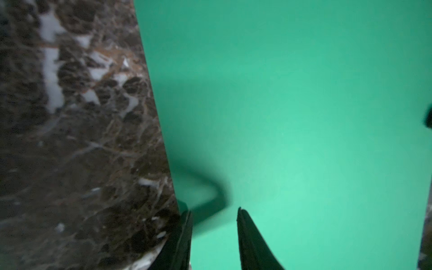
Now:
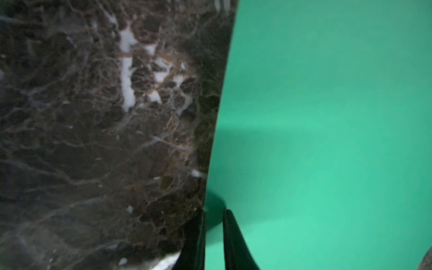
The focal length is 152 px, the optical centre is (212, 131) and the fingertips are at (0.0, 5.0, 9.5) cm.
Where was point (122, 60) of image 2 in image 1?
[45, 51]
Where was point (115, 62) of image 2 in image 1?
[34, 52]
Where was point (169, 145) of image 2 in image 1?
[111, 152]
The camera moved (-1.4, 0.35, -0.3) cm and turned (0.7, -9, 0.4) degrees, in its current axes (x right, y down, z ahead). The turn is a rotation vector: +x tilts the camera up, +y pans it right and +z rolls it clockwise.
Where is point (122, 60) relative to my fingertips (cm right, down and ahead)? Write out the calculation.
Same point in image 1: (45, 51)
Lens distortion: small
Without the rotation = (45, 51) rotated by (-0.7, 9, -0.4) degrees = (91, 65)
Shift in x = 91 - 122 = -31 px
Pixels from centre = 91 - 212 = -121 px
Depth = (focal length · move right - pixels from centre · move ahead) / shift = (152 · (-1.4) - (-121) · (-0.3)) / (-31) = (-212.8 - 36.3) / (-31) = -249.1 / (-31) = 8.0 cm
Right of the camera ≈ -4.8 cm
Down from the camera ≈ -3.5 cm
Offset = (right, down, depth) - fingertips = (-4.8, -3.5, 8.0) - (0.0, 5.0, 9.5) = (-4.8, -8.5, -1.5) cm
Between the fingers? no
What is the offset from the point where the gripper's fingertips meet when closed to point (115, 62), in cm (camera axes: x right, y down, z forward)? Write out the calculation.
Same point in image 1: (34, 52)
Lens distortion: small
Without the rotation = (34, 52) rotated by (-0.7, 9, -0.4) degrees = (82, 67)
Shift in x = 82 - 115 = -33 px
Pixels from centre = 82 - 212 = -130 px
Depth = (focal length · move right - pixels from centre · move ahead) / shift = (152 · (-1.4) - (-130) · (-0.3)) / (-33) = (-212.8 - 39) / (-33) = -251.8 / (-33) = 7.6 cm
Right of the camera ≈ -4.9 cm
Down from the camera ≈ -3.3 cm
Offset = (right, down, depth) - fingertips = (-4.9, -3.3, 7.6) - (0.0, 5.0, 9.5) = (-4.9, -8.3, -1.9) cm
Between the fingers? no
